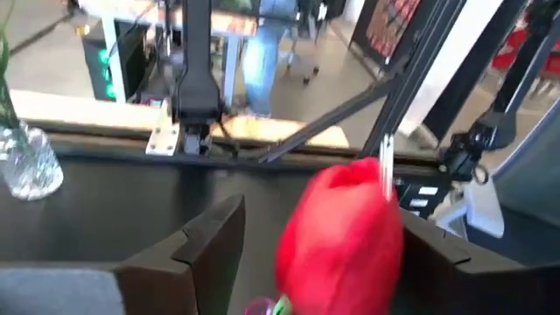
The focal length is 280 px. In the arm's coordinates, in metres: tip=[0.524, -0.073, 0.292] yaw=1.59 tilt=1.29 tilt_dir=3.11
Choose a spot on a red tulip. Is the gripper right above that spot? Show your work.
Red tulip: pixel (341, 236)
Where the gripper would land: below the picture
Gap right in the picture ≈ -0.002 m
Gap up in the picture ≈ -0.035 m (measured in the arm's xy plane; from this camera angle, the point appears above the landing spot)
Picture right, in the arm's axes = (cos(yaw), sin(yaw)) = (cos(1.59), sin(1.59)) = (-0.019, 1.000)
Picture up, in the arm's axes = (-sin(yaw), cos(yaw)) = (-1.000, -0.019)
Move = gap right × picture right + gap up × picture up = -0.002 × (-0.019, 1.000) + (-0.035) × (-1.000, -0.019) = (0.035, -0.001) m
Goal = tip + move = (0.524, -0.073) + (0.035, -0.001) = (0.559, -0.074) m
Length of the move = √(0.035² + (-0.001)²) = 0.035 m
Lined up (within 0.02 m)? 0.035 ≥ 0.02, so no
